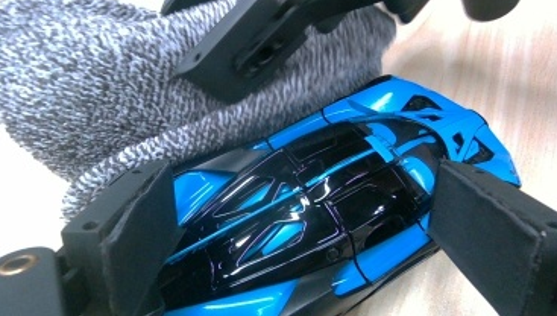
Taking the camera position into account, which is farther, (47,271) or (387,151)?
(387,151)

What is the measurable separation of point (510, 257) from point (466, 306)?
57mm

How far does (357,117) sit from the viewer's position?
0.415ft

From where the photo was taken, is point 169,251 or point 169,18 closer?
point 169,251

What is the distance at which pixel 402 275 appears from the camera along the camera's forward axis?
11.6 cm

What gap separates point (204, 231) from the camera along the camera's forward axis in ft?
0.307

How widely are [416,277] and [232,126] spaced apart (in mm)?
84

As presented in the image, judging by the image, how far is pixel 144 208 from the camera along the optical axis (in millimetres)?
69

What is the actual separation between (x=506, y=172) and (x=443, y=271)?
0.040 metres

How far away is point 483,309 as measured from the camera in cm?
11.1

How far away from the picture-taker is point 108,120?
0.105 m

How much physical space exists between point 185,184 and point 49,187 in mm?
73

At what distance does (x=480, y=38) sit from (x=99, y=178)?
8.43 inches

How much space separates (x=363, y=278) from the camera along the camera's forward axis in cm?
9.2

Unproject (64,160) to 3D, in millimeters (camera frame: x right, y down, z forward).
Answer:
(-66, 1, 99)

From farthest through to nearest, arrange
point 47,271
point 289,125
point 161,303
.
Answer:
point 289,125
point 161,303
point 47,271

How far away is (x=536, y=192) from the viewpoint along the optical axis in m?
0.137

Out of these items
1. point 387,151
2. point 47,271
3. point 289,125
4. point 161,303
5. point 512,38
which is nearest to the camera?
point 47,271

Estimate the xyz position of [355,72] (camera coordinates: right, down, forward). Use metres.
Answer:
(0.031, -0.035, 0.133)

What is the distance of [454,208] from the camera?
81 millimetres

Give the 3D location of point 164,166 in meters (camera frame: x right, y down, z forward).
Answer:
(-0.028, 0.002, 0.081)

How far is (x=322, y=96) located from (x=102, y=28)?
80 mm

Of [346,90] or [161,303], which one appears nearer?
[161,303]
